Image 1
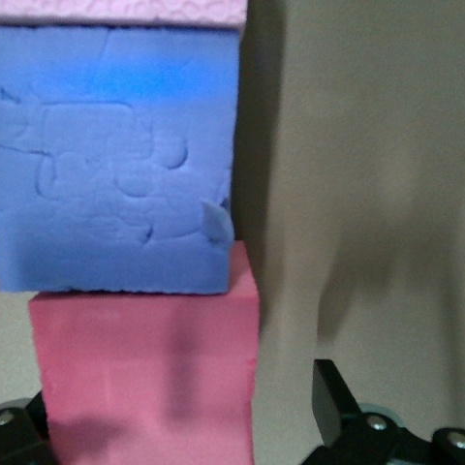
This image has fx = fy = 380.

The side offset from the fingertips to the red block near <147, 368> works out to 10 millimeters to the left.
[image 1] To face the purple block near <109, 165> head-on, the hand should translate 17 millimeters to the left and 85 millimeters up.
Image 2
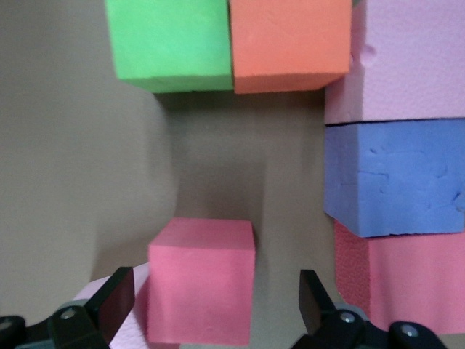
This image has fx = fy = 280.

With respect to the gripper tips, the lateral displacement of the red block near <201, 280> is 8 millimeters to the left.
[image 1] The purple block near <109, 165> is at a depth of 87 millimeters.
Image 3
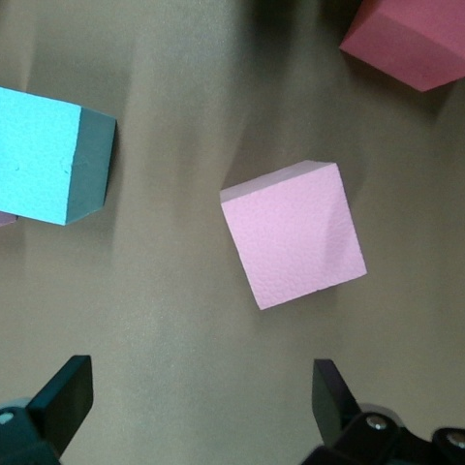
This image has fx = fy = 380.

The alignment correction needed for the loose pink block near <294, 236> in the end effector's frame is 44 millimeters to the right and 60 millimeters up.
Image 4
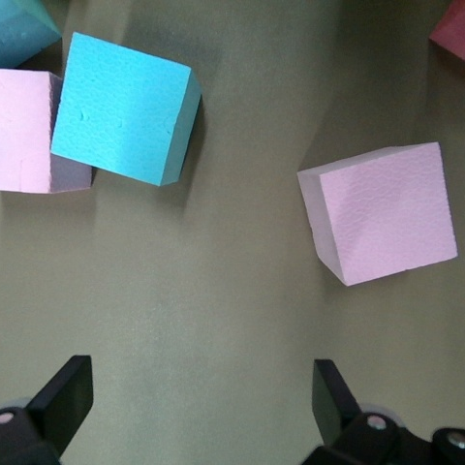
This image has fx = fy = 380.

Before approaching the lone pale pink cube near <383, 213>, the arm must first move 89 millimeters to the right and 72 millimeters up.
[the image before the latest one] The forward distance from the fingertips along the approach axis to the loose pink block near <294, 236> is 28 millimeters.
